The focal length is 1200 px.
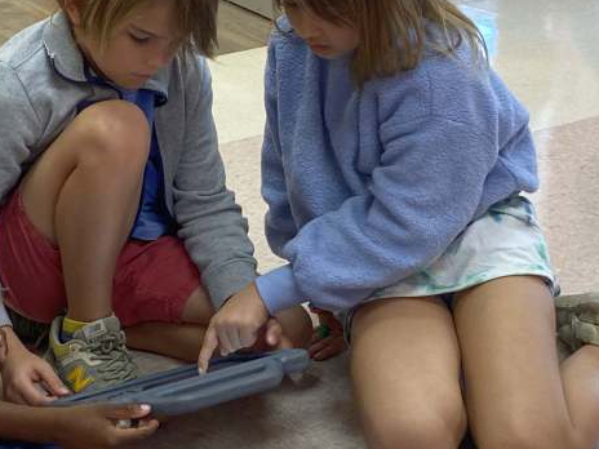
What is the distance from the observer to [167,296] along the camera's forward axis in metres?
1.31

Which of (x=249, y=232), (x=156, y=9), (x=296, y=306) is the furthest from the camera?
(x=249, y=232)

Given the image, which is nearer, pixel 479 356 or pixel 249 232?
pixel 479 356

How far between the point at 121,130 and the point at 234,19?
1.53m

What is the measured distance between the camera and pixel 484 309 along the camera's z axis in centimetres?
118

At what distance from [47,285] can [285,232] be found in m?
0.27

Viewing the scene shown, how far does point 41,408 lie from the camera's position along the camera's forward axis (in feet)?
3.42

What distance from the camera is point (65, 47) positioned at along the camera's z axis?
1197 mm

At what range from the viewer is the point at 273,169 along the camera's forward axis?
1326mm

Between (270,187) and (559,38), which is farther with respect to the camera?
(559,38)

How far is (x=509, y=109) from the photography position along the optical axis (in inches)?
47.5

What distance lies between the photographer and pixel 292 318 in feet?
4.32

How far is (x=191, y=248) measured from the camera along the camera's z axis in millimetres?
1325

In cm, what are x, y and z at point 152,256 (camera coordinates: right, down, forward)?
(-16, 4, 133)

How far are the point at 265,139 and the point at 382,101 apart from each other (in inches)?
8.0

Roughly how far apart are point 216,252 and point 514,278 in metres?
0.32

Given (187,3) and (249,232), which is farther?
(249,232)

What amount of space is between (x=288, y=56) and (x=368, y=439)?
39cm

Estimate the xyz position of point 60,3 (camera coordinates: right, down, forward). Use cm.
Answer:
(-24, -22, 119)

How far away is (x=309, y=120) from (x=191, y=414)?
12.8 inches

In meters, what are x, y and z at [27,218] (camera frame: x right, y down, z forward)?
(-0.28, -0.01, 1.24)

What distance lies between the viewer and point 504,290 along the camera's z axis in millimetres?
1188

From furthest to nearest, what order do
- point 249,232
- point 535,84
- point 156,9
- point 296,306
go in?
point 535,84 > point 249,232 > point 296,306 > point 156,9
